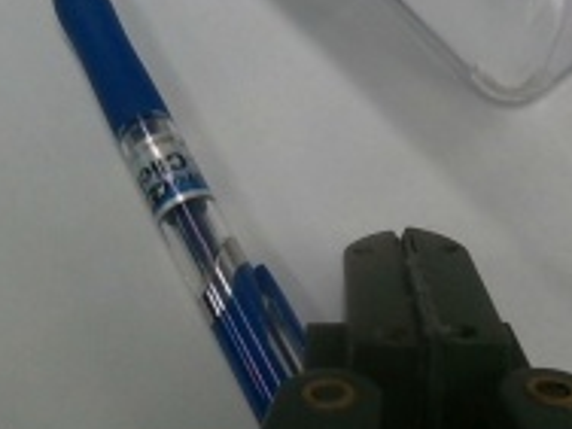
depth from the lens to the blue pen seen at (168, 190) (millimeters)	129
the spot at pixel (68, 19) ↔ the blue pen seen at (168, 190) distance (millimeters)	47
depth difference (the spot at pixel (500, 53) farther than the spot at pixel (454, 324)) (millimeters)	60
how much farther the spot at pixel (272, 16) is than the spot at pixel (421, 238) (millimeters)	50
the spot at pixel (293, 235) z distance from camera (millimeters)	131
